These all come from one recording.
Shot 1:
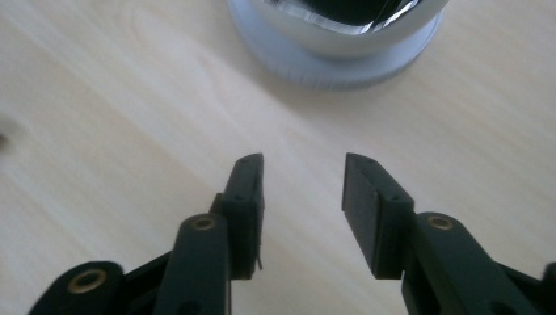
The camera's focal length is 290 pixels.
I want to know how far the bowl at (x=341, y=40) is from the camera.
155 mm

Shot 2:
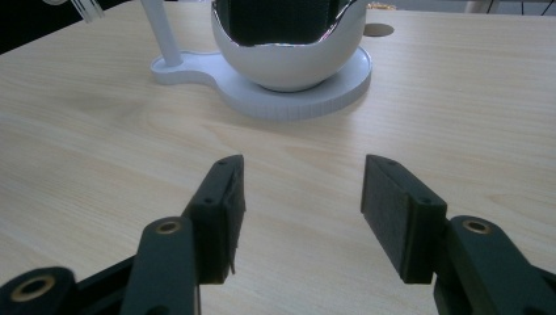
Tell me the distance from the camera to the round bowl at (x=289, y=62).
221 mm

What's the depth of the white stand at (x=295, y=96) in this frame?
259 mm

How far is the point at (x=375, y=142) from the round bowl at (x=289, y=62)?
92 mm

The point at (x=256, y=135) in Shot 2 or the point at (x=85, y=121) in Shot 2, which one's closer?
the point at (x=256, y=135) in Shot 2

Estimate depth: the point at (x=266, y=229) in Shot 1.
193 mm

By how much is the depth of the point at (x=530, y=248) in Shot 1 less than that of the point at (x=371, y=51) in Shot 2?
143 mm

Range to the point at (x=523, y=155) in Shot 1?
208 mm

